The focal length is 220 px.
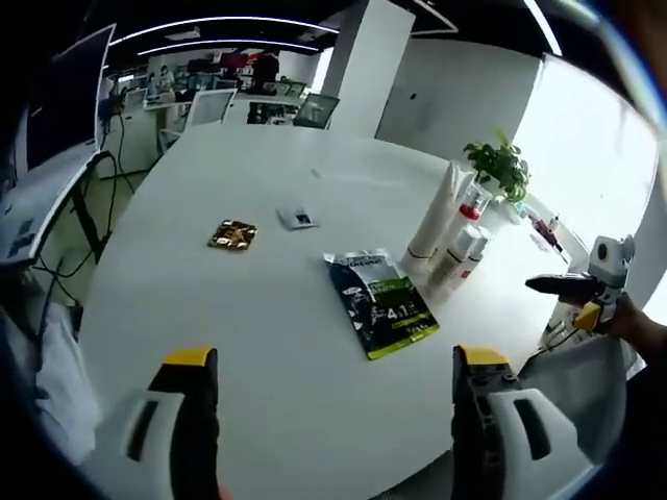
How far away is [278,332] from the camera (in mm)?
216

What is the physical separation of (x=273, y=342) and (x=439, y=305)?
237 mm

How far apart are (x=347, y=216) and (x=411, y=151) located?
0.983 m

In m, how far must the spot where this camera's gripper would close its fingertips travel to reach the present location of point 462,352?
0.074

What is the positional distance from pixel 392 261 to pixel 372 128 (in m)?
2.984

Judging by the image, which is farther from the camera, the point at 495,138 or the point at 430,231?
the point at 495,138

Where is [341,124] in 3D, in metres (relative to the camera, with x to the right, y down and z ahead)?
(0.048, -1.660, 2.572)

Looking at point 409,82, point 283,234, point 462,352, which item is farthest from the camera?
point 409,82

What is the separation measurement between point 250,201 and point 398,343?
0.339 meters

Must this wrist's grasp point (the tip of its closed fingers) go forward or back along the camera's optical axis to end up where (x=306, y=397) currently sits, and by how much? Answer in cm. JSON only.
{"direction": "forward", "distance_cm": 4.7}

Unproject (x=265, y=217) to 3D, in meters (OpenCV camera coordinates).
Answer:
(-0.122, -0.056, 0.355)

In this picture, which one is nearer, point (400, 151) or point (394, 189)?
point (394, 189)

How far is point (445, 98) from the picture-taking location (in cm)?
223.1

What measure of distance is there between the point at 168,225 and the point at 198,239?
75mm

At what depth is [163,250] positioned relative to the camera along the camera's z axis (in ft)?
0.805

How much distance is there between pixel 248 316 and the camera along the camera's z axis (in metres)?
0.220

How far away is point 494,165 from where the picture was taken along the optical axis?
76.8cm

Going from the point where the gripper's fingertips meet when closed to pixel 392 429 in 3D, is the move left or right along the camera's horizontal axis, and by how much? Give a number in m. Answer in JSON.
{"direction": "right", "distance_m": 0.056}

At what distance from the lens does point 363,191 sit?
1.707 ft

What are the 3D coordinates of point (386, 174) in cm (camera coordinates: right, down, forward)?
(15.6, -24.3, 66.6)

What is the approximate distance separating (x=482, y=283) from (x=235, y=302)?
42.7 centimetres

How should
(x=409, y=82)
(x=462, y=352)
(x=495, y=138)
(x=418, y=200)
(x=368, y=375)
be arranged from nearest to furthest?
(x=462, y=352), (x=368, y=375), (x=418, y=200), (x=495, y=138), (x=409, y=82)

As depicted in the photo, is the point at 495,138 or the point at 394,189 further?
the point at 495,138

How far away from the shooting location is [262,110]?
2.247 meters

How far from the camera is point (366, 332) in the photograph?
239 mm

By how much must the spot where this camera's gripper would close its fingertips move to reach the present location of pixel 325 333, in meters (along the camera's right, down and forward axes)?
(-0.011, 0.041, 0.105)

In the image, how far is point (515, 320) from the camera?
31.0 cm
